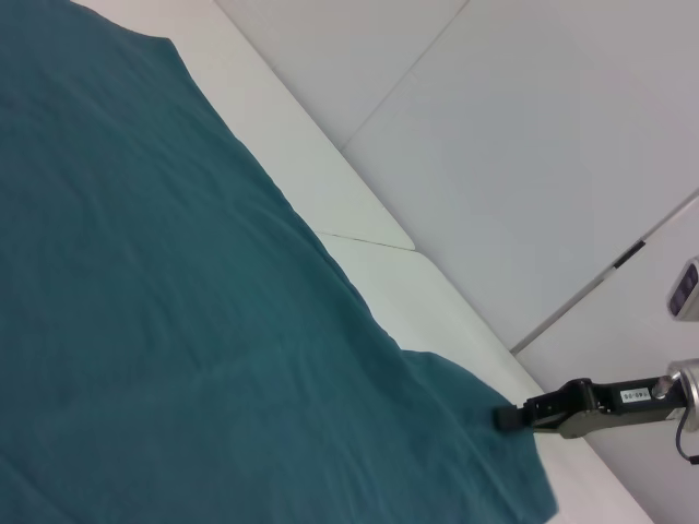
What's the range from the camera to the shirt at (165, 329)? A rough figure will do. approx. 38cm
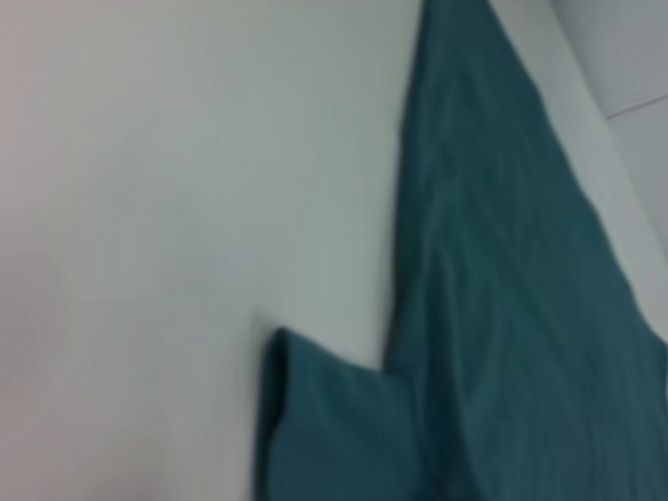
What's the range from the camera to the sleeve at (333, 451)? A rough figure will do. approx. 27cm
